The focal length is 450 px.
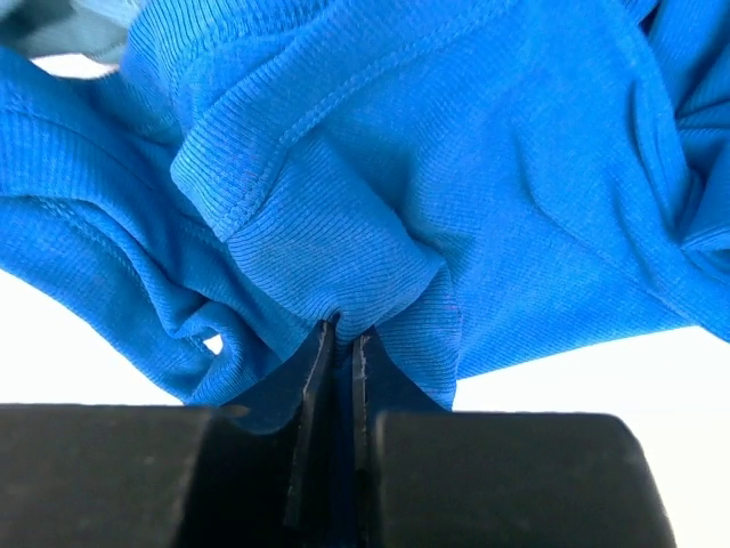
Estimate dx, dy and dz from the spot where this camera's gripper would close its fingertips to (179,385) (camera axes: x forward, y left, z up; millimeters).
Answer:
(4, 58, -19)

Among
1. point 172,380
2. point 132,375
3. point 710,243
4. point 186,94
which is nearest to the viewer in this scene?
point 186,94

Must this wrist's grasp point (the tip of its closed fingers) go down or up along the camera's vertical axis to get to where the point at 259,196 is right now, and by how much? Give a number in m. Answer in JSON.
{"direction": "up", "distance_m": 0.037}

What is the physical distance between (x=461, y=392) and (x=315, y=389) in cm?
12.6

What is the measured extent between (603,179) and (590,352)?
0.279 ft

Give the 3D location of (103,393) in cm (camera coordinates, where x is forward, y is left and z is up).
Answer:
(20.5, 12.1, -5.2)

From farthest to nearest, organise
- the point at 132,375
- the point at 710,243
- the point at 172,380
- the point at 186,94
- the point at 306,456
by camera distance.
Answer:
the point at 132,375 > the point at 172,380 > the point at 710,243 > the point at 186,94 > the point at 306,456

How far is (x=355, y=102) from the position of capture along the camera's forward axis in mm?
114

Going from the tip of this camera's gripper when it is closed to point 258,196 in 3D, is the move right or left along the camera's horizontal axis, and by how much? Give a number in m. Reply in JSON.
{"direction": "left", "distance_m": 0.020}

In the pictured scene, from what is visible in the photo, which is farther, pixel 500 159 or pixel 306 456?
pixel 500 159

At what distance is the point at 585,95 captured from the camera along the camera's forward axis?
0.126 metres

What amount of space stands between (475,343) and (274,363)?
0.074 meters

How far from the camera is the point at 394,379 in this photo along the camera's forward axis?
0.093m

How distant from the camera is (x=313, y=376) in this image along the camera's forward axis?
95 mm

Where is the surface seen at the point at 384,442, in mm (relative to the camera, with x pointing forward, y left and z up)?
(39, -2, -14)

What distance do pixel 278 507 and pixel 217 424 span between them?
0.108ft

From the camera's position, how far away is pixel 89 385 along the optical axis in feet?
0.667

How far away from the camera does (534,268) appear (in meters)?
0.158

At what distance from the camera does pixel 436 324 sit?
0.456 feet

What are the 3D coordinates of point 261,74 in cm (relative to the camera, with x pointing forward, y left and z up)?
(10.0, 2.3, 4.6)

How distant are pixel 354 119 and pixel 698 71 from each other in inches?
3.98

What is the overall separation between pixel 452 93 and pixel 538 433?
10.3cm

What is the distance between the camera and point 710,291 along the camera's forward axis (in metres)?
0.143

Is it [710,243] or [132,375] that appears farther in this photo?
[132,375]

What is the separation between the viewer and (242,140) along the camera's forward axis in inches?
4.07

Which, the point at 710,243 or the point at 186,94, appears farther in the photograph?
the point at 710,243

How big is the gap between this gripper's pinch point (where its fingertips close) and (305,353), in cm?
4.0
